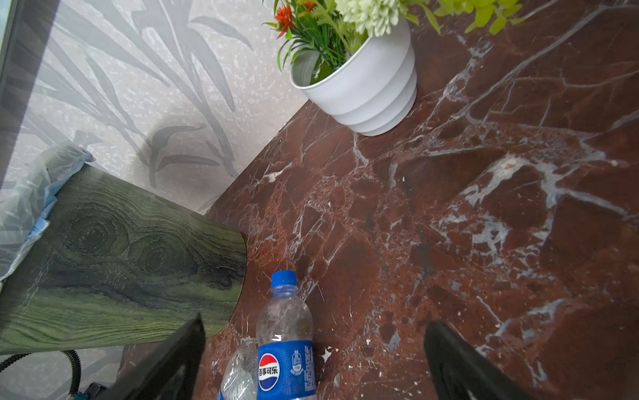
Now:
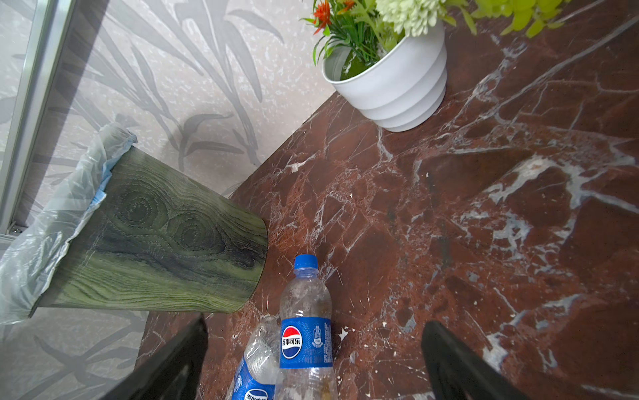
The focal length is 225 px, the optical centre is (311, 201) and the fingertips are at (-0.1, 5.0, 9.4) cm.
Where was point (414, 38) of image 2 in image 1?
[378, 38]
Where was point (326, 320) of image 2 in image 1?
[307, 343]
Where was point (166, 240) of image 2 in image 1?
[128, 267]
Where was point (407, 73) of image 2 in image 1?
[375, 75]
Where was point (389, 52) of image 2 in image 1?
[355, 54]
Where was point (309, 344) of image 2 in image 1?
[288, 372]
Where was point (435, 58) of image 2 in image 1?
[403, 59]
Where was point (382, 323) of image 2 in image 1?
[365, 340]
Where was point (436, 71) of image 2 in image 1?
[405, 72]
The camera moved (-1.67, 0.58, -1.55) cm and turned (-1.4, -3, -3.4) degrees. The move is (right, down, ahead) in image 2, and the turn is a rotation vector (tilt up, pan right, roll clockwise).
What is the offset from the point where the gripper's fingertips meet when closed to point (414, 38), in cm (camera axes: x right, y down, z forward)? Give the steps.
Match in image 1: (378, 38)
Lens distortion: small, but non-square pixels can throw off triangulation
Estimated depth ≈ 19.9 cm
Right of the camera ≈ 9.2 cm
Down from the camera ≈ -13.5 cm
Offset = (right, down, depth) − fingertips = (9.2, -13.5, 19.9) − (-0.1, 5.0, 9.4) = (9.3, -18.5, 10.5) cm
Is that point where the fingertips would close? no
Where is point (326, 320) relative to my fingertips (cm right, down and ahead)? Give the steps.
Match in image 1: (307, 343)
Lens distortion: small
Corrected for the turn = (307, 343) rotated by (1.4, 3, 3.4) degrees = (311, 335)
Shift in x = 311 − 326 = -15 px
Pixels from centre = 311 − 311 = 0 px
Depth = (focal length × move right − pixels from centre × move ahead) ÷ shift = (225 × (-1.67) − 0 × (-1.55)) ÷ (-15) = (-375.75 − 0) ÷ (-15) = -375.75 ÷ (-15) = 25.1 cm
Right of the camera ≈ 1.7 cm
Down from the camera ≈ 12.4 cm
Offset = (right, down, depth) − fingertips = (1.7, 12.4, 25.1) − (-0.1, 5.0, 9.4) = (1.8, 7.4, 15.7) cm
Is that point where the fingertips would close? no
